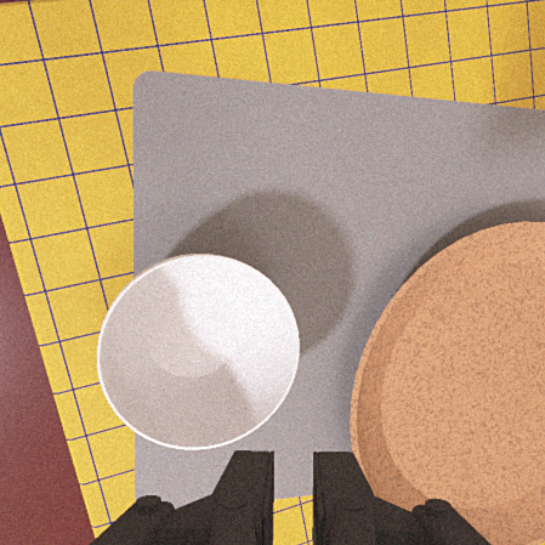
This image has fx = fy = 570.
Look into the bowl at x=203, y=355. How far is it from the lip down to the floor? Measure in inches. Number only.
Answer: 1.5
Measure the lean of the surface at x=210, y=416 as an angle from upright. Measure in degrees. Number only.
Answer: 26
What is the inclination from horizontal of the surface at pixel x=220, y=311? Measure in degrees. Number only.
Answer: 0
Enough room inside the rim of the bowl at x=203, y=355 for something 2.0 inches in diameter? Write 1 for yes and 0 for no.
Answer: 1
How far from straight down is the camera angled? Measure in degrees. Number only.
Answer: 16
